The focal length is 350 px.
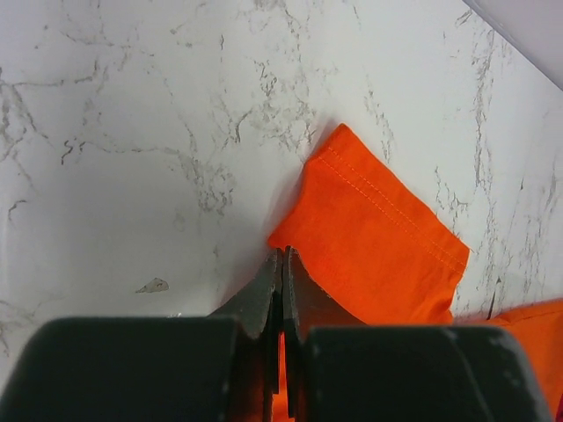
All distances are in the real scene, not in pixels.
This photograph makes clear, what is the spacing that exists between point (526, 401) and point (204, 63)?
0.13 meters

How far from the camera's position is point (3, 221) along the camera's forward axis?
101mm

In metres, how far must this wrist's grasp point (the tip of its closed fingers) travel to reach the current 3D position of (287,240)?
0.01

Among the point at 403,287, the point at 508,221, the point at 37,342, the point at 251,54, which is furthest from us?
the point at 508,221

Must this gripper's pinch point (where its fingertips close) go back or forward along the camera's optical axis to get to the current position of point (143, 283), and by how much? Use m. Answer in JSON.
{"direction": "back", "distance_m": 0.021}

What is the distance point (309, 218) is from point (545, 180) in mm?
281

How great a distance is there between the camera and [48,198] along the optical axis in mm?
106

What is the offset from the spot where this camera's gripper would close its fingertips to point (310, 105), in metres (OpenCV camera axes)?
(0.012, -0.066, 0.005)

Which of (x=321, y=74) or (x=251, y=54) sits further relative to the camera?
(x=321, y=74)

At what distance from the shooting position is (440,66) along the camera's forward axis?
0.20 meters

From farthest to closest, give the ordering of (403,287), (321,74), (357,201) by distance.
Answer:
(403,287), (357,201), (321,74)

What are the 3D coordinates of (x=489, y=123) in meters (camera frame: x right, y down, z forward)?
(0.145, -0.064, 0.244)

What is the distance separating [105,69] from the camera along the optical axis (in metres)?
0.11

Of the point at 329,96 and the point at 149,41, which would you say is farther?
the point at 329,96

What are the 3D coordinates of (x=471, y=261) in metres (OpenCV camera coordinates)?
(0.145, 0.038, 0.268)

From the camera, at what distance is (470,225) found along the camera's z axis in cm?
25.6

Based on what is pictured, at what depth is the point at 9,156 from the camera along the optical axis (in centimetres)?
9.9

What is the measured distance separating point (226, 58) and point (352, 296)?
0.14m

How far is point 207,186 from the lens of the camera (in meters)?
0.14

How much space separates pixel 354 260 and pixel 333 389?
163 millimetres

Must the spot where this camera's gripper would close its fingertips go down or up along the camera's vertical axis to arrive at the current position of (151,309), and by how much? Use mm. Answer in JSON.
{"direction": "down", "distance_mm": 18}

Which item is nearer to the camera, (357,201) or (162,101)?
(162,101)

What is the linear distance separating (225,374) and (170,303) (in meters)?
0.11

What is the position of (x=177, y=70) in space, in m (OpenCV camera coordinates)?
(-0.038, -0.050, 0.120)

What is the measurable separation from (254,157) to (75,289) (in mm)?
81

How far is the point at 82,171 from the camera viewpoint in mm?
110

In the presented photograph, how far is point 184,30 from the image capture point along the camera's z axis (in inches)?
4.69
